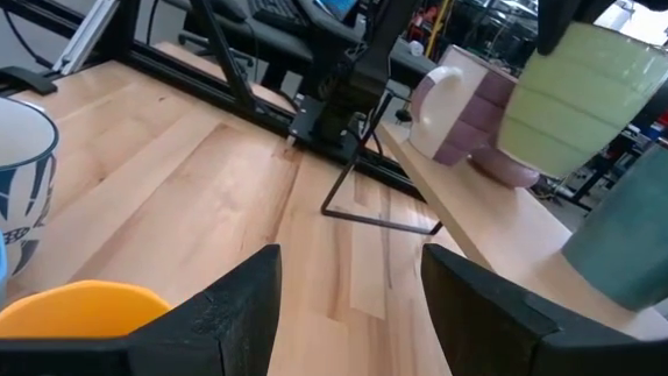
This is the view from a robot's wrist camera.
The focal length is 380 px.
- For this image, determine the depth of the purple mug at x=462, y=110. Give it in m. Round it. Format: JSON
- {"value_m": 0.36}
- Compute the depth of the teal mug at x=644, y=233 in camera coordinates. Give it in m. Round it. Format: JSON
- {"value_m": 0.30}
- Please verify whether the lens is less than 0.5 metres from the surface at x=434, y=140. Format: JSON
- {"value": true}
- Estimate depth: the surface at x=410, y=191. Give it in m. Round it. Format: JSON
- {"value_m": 0.67}
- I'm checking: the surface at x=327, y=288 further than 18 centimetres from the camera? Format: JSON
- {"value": true}
